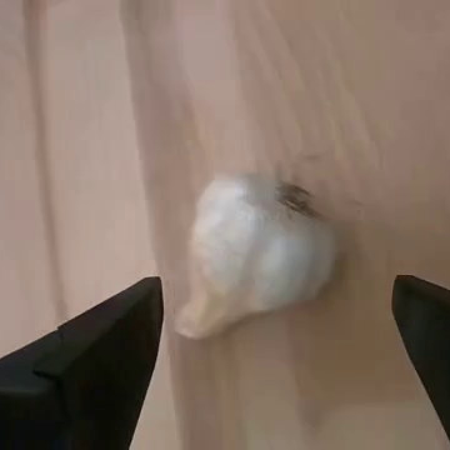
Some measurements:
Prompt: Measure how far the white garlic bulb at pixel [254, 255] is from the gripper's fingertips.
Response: approximately 0.5 inches

